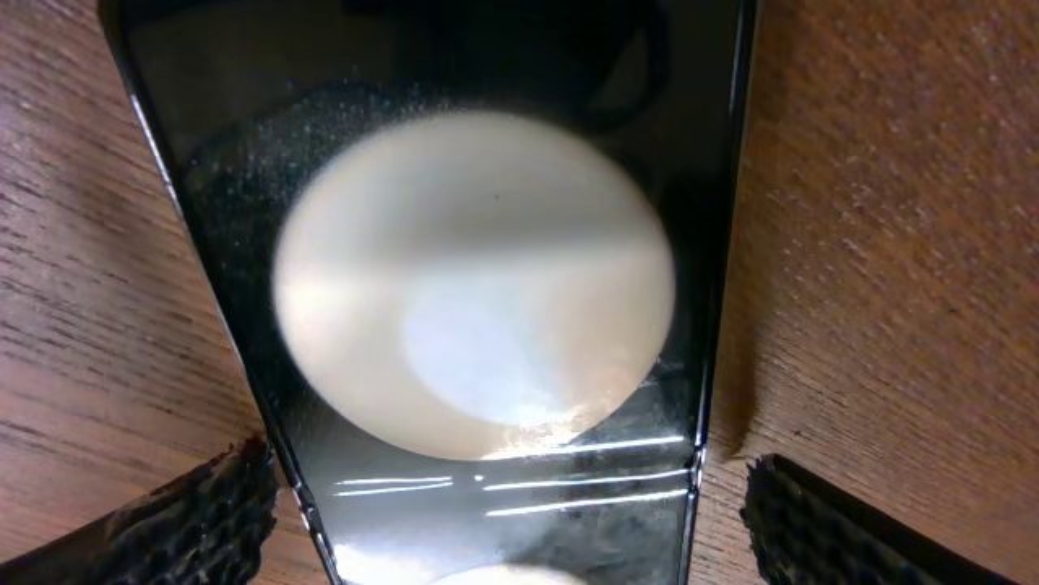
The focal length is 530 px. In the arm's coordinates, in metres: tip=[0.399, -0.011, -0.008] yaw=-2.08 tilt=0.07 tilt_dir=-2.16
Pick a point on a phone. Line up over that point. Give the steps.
Phone: pixel (268, 80)
Going straight down, the gripper lands at: (515, 479)
Offset right in the image ≈ -0.031 m
Offset up in the image ≈ 0.068 m
Image right, in the arm's axes = (cos(yaw), sin(yaw)) = (cos(-2.08), sin(-2.08)) = (-0.487, -0.873)
Image up, in the arm's axes = (-sin(yaw), cos(yaw)) = (0.873, -0.487)
Move = offset right × image right + offset up × image up = -0.031 × (-0.487, -0.873) + 0.068 × (0.873, -0.487) = (0.074, -0.006) m
Goal = tip + move = (0.399, -0.011) + (0.074, -0.006) = (0.473, -0.017) m
Distance to move = √(0.074² + (-0.006)²) = 0.074 m
Lined up already (within 0.02 m)? 0.074 ≥ 0.02, so no
